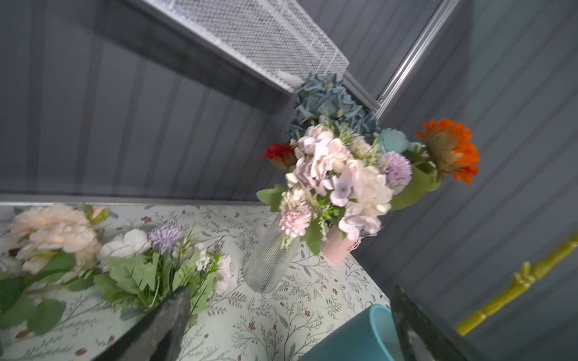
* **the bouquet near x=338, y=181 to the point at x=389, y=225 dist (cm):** 57
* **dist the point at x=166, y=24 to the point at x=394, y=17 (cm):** 57
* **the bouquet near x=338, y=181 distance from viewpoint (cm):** 24
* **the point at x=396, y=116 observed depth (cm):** 73
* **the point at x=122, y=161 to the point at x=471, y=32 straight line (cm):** 98
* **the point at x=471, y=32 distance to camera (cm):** 60
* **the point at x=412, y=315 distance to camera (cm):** 8
